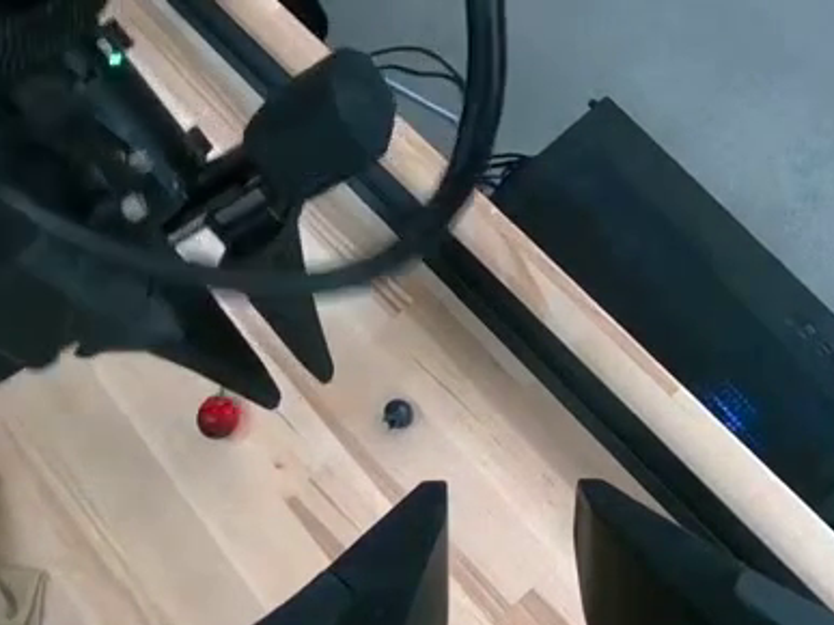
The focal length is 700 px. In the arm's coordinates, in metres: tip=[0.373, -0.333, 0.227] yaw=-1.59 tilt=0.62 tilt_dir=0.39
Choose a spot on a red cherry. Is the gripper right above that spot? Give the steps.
Red cherry: at (220, 412)
Going straight down, the gripper lands at: (607, 523)
Gap right in the picture ≈ -0.200 m
Gap up in the picture ≈ 0.057 m
Picture right, in the arm's axes = (cos(yaw), sin(yaw)) = (cos(-1.59), sin(-1.59)) = (-0.019, -1.000)
Picture up, in the arm's axes = (-sin(yaw), cos(yaw)) = (1.000, -0.019)
Move = gap right · picture right + gap up · picture up = -0.200 · (-0.019, -1.000) + 0.057 · (1.000, -0.019) = (0.061, 0.199) m
Goal = tip + move = (0.373, -0.333) + (0.061, 0.199) = (0.434, -0.134) m
Length of the move = √(0.061² + 0.199²) = 0.208 m
Lined up (within 0.02 m)? 0.208 ≥ 0.02, so no
